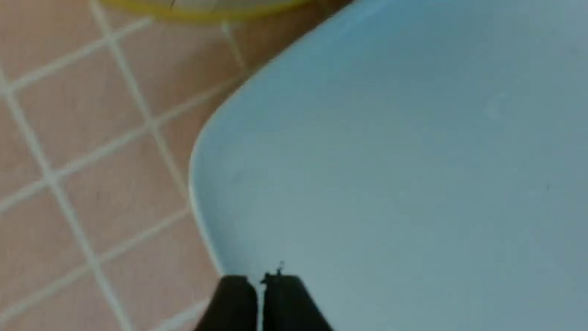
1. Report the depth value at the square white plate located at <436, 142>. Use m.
approx. 0.317 m
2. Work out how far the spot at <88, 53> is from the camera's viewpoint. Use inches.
approx. 11.0 in
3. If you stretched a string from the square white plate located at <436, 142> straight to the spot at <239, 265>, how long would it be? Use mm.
approx. 109 mm
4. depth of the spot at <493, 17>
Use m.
approx. 0.323 m
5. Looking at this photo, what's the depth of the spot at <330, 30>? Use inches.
approx. 11.4 in
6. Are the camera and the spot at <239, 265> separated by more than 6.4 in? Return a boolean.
true
